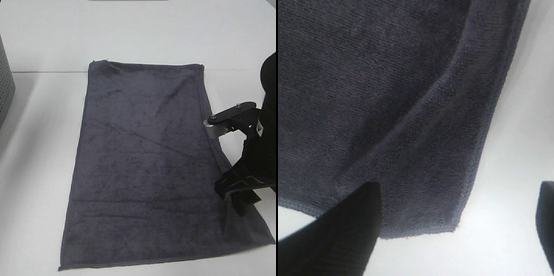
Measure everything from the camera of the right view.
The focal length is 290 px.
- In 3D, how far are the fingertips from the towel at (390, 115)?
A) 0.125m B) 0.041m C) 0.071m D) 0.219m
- C)
